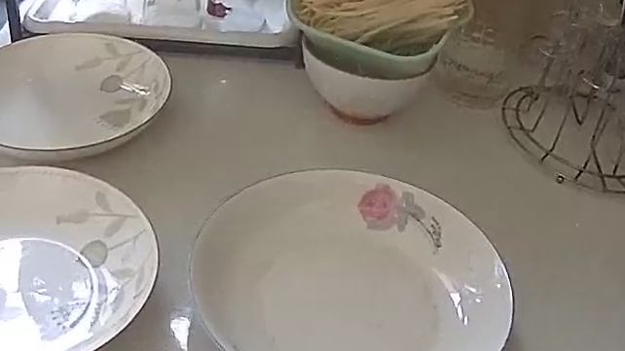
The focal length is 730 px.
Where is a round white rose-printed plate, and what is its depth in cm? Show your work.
Pixel: (352, 291)
Edge pixels: (192, 254), (511, 327)
Span in the image = sqrt((511 - 192)^2 + (327 - 254)^2) = 327 px
True span: about 20.0 cm
Depth = focal length * true span / span in the image = 730 * 20.0 / 327 = 44.6 cm
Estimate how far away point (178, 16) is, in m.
0.723
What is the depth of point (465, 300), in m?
0.450
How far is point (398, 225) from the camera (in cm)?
50.3
